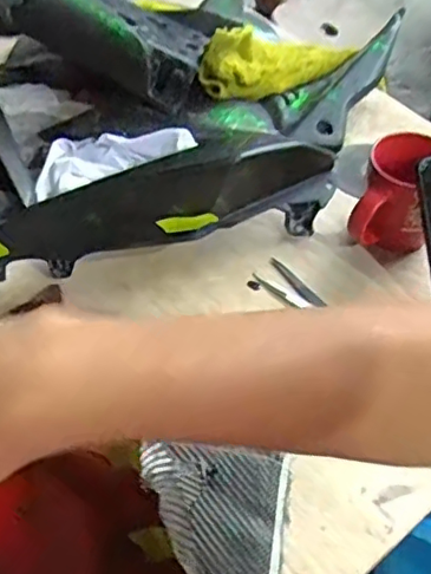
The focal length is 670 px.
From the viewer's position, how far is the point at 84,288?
0.69 meters

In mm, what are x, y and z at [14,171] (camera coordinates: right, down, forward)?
(-217, -125, 744)

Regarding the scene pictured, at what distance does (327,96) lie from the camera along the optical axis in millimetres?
848

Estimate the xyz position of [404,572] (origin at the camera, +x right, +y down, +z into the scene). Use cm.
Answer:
(21.0, 31.7, 73.8)

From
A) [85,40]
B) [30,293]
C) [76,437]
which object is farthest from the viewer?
[85,40]

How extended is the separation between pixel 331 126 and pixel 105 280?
346 mm

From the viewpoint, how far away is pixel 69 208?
66.4 centimetres

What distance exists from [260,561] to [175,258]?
31.4 cm

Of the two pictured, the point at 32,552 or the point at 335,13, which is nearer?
the point at 32,552

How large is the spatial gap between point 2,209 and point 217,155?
260 mm

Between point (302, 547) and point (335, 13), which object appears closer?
point (302, 547)

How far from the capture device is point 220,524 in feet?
1.75

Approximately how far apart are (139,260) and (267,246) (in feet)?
0.45

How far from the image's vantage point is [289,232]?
737mm

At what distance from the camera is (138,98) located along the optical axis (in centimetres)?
80.0

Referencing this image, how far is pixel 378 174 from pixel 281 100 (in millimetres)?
229

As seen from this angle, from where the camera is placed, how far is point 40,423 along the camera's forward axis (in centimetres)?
22.3

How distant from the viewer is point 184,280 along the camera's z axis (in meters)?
0.70

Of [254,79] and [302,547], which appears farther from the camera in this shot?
[254,79]

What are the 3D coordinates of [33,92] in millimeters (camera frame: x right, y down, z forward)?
(-235, -251, 889)

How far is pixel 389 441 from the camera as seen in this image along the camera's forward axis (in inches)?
11.06

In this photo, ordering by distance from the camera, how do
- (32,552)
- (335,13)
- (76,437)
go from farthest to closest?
(335,13) > (32,552) > (76,437)

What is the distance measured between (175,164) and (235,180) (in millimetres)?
59
